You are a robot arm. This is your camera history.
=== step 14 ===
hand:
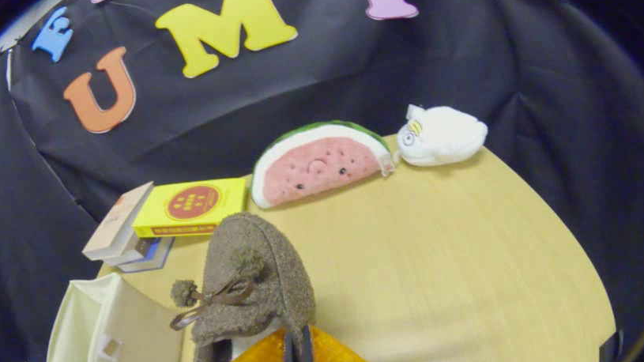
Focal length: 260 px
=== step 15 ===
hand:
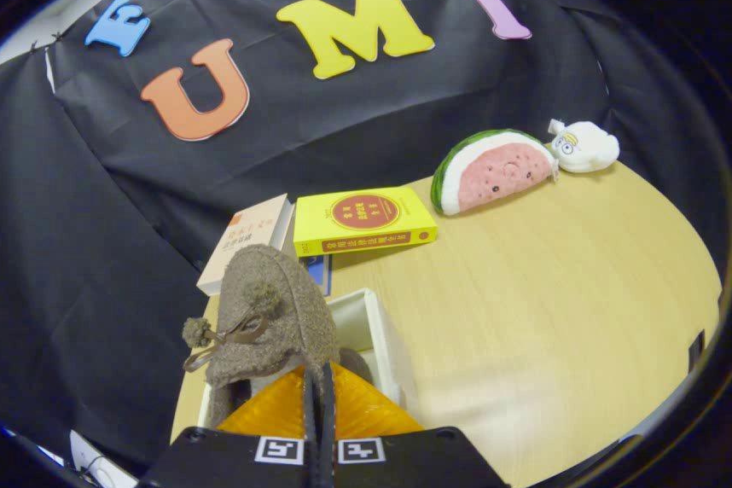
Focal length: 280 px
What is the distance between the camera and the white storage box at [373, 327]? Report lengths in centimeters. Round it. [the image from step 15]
The camera is 24 centimetres from the white storage box at [373, 327].
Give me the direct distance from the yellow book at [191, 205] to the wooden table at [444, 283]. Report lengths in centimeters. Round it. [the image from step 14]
My estimate is 54 centimetres.
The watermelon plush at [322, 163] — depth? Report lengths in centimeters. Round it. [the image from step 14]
The depth is 50 centimetres.
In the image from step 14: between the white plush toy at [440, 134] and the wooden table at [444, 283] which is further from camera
The white plush toy, it's more distant.
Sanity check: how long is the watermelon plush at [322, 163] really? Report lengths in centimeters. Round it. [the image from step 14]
Approximately 28 centimetres.
